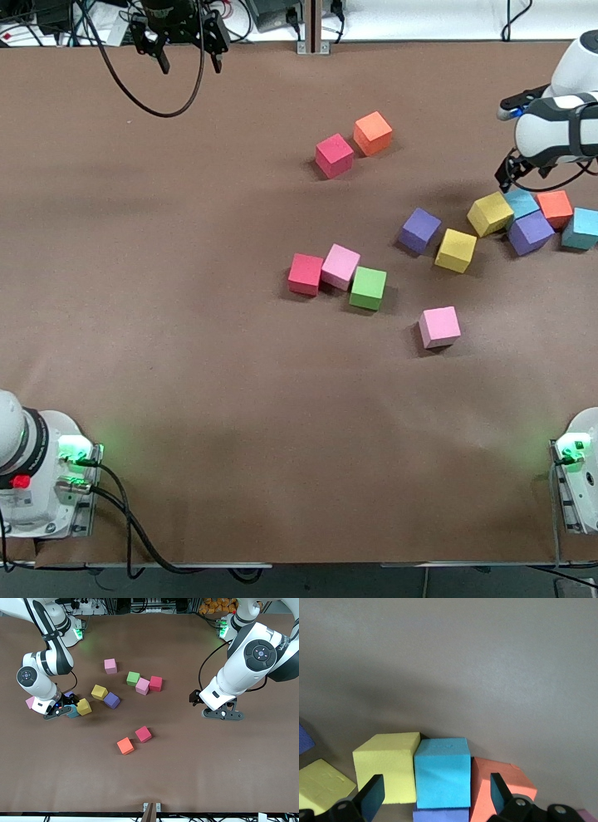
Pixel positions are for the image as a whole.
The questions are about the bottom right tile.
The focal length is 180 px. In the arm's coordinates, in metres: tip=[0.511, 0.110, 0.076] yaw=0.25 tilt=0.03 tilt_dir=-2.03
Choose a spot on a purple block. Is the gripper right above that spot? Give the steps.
Purple block: at (440, 815)
Going straight down, the gripper lands at: (439, 764)
Offset right in the picture ≈ -0.001 m
Offset up in the picture ≈ -0.060 m
Picture right, in the arm's axes = (cos(yaw), sin(yaw)) = (cos(0.25), sin(0.25)) = (0.969, 0.247)
Picture up, in the arm's axes = (-sin(yaw), cos(yaw)) = (-0.247, 0.969)
Move = offset right · picture right + offset up · picture up = -0.001 · (0.969, 0.247) + (-0.060) · (-0.247, 0.969) = (0.014, -0.058) m
Target = tip + move = (0.511, 0.110) + (0.014, -0.058) = (0.525, 0.052) m
Distance to move = √(0.014² + (-0.058)²) = 0.060 m
Lined up (within 0.02 m)? 0.060 ≥ 0.02, so no
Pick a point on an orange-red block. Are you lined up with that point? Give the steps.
Orange-red block: at (482, 795)
Going straight down, the gripper lands at: (439, 764)
Offset right in the picture ≈ 0.046 m
Offset up in the picture ≈ -0.037 m
Picture right, in the arm's axes = (cos(yaw), sin(yaw)) = (cos(0.25), sin(0.25)) = (0.969, 0.247)
Picture up, in the arm's axes = (-sin(yaw), cos(yaw)) = (-0.247, 0.969)
Move = offset right · picture right + offset up · picture up = 0.046 · (0.969, 0.247) + (-0.037) · (-0.247, 0.969) = (0.054, -0.024) m
Target = tip + move = (0.511, 0.110) + (0.054, -0.024) = (0.565, 0.086) m
Distance to move = √(0.054² + (-0.024)²) = 0.059 m
Lined up (within 0.02 m)? 0.059 ≥ 0.02, so no
